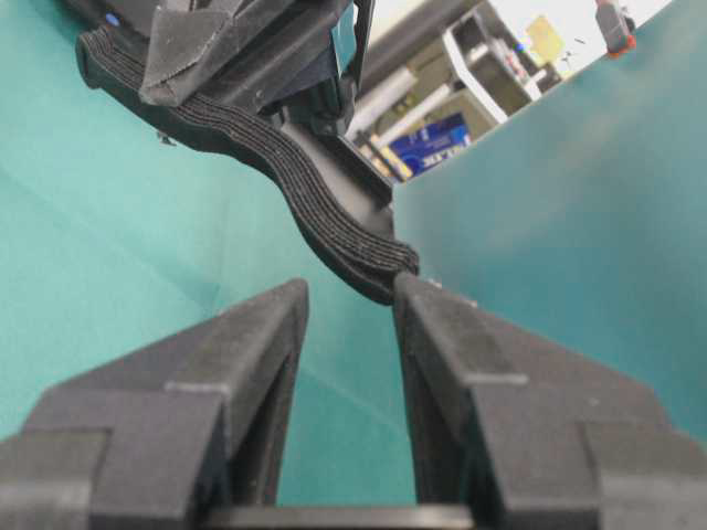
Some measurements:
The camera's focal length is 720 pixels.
1. Not the pixel distance, the real one: how far is the Velcro near column 333, row 226 from the surface at column 425, row 114?
(A) 1.35 m
(B) 2.48 m
(B) 2.48 m
2. So is the surface at column 119, row 342 further from the camera than 0.9 m, would you say?
(A) No
(B) Yes
(A) No
3. Which is the far one, the surface at column 164, row 200 or the surface at column 458, row 125?
(A) the surface at column 164, row 200
(B) the surface at column 458, row 125
(B) the surface at column 458, row 125
4. Estimate the distance from the camera to the Velcro near column 333, row 226.
(A) 0.15 m
(B) 0.07 m
(A) 0.15 m
5. Estimate the distance that separates the surface at column 458, row 125 and the surface at column 164, row 200.
(A) 1.40 m
(B) 3.13 m
(C) 0.93 m
(D) 2.09 m
(D) 2.09 m
6. In this picture, how far from the camera is the surface at column 380, row 87?
(A) 1.91 m
(B) 1.26 m
(C) 4.37 m
(D) 2.88 m
(D) 2.88 m
7. The surface at column 425, row 114 is how far from the camera?
(A) 2.55 m
(B) 11.93 m
(C) 5.51 m
(D) 1.18 m
(A) 2.55 m
8. Which one is farther, camera-wise: the surface at column 293, row 173 or the surface at column 394, row 66?
(A) the surface at column 293, row 173
(B) the surface at column 394, row 66
(B) the surface at column 394, row 66
